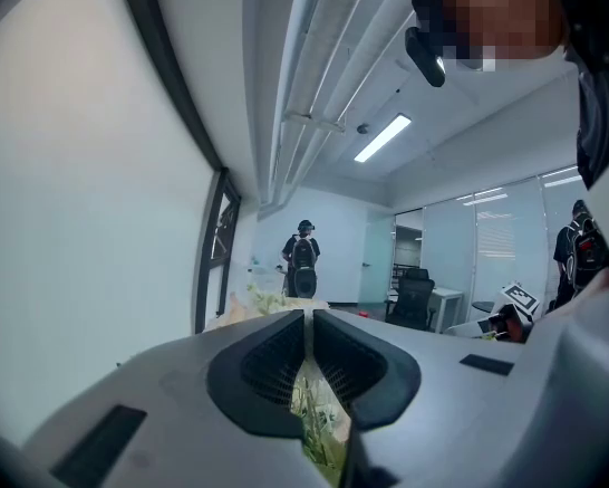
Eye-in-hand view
depth of the spot at (364, 296)
Tell me briefly. Answer: Roughly 11.5 ft.
I'd like the distance from the camera to the spot at (200, 324). Tell me briefly. Answer: I'd estimate 3.8 ft.
Could you estimate how far the spot at (162, 223) is from the camera? Tell me briefly. Answer: 2.4 ft or so.
